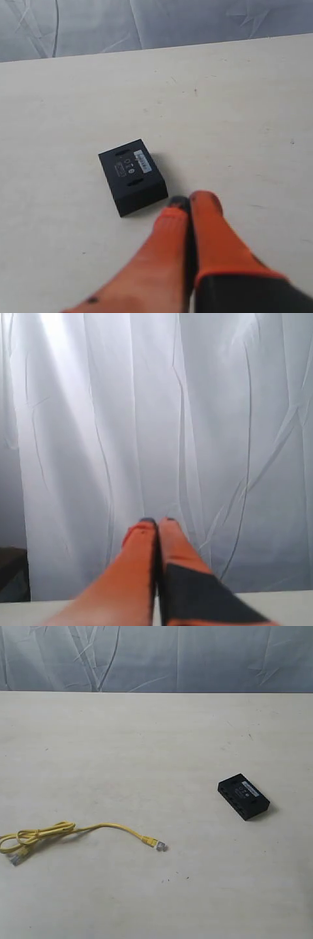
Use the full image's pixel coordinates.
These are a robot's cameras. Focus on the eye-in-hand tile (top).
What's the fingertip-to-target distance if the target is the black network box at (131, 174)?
Measured at the fingertips, my distance to the black network box at (131, 174) is 25.5 centimetres.
